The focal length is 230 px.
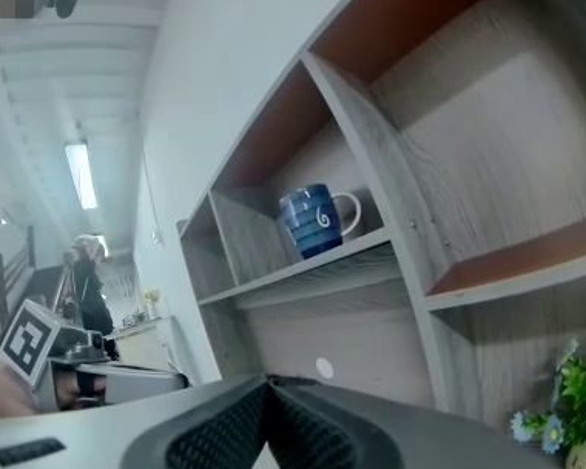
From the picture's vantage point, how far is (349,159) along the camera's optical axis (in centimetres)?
36.3

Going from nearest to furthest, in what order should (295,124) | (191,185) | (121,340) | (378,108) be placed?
(378,108)
(295,124)
(191,185)
(121,340)

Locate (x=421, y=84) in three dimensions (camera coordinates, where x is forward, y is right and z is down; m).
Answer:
(0.261, 0.170, -0.197)

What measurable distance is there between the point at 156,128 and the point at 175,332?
1608 millimetres

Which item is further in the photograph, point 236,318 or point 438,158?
point 236,318

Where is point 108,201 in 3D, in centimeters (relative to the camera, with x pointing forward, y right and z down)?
(234.5, -225.8, -45.6)

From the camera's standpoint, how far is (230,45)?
56.2cm

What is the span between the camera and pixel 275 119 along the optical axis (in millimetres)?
323

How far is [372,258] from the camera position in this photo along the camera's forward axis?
13.43 inches

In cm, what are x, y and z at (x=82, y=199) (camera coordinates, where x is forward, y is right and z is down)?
(191.9, -225.6, -42.8)

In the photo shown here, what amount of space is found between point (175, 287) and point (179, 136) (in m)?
0.955

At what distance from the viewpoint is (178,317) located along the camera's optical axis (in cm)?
150.2

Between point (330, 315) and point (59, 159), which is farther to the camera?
point (59, 159)

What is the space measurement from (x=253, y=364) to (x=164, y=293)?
1.448m

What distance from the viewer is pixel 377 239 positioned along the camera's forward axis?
0.207m

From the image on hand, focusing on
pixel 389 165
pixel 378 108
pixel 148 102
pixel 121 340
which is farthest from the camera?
pixel 148 102

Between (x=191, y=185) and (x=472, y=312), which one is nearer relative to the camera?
(x=472, y=312)

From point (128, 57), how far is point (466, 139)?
2072 mm

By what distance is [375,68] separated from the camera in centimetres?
27.8

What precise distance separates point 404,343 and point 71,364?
0.420m

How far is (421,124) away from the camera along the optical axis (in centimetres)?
27.3

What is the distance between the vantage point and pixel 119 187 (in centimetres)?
231.7

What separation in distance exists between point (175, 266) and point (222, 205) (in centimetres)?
105.4
